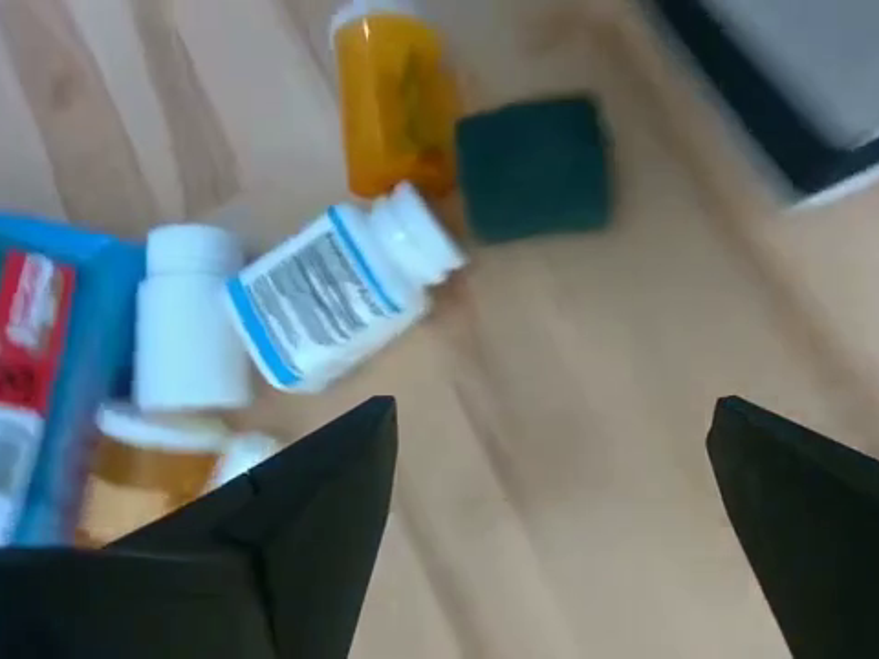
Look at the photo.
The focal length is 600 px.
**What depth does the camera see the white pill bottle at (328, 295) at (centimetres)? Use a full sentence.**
From where the picture was taken, the white pill bottle at (328, 295) is about 21.4 centimetres away.

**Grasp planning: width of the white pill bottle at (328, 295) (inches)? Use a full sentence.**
A grasp on the white pill bottle at (328, 295) requires a jaw opening of about 2.0 inches.

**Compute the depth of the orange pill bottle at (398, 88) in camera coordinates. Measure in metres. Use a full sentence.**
The orange pill bottle at (398, 88) lies at roughly 0.231 metres from the camera.

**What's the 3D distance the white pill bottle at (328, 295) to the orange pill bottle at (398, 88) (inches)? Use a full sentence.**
Measured in 3D, the distance from the white pill bottle at (328, 295) to the orange pill bottle at (398, 88) is 3.4 inches.

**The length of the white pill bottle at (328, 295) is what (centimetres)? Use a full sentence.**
The true length of the white pill bottle at (328, 295), not its pixel size, is 8.2 centimetres.

